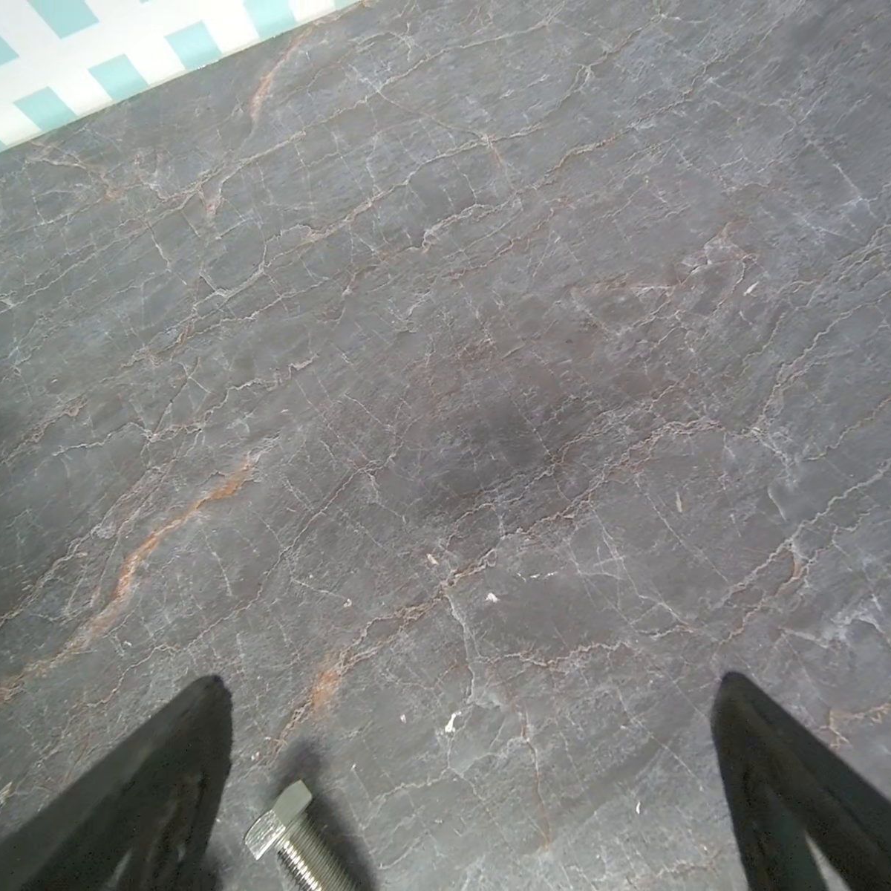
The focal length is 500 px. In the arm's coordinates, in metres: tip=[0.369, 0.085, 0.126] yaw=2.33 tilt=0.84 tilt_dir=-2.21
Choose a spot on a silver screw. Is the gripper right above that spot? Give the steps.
Silver screw: pixel (284, 830)
Going straight down, the gripper lands at: (520, 663)
Gap right in the picture ≈ -0.085 m
Gap up in the picture ≈ -0.050 m
Picture right, in the arm's axes = (cos(yaw), sin(yaw)) = (cos(2.33), sin(2.33)) = (-0.688, 0.725)
Picture up, in the arm's axes = (-sin(yaw), cos(yaw)) = (-0.725, -0.688)
Move = gap right · picture right + gap up · picture up = -0.085 · (-0.688, 0.725) + (-0.050) · (-0.725, -0.688) = (0.095, -0.027) m
Target = tip + move = (0.369, 0.085) + (0.095, -0.027) = (0.464, 0.058) m
Length of the move = √(0.095² + (-0.027)²) = 0.099 m
Lined up (within 0.02 m)? 0.099 ≥ 0.02, so no
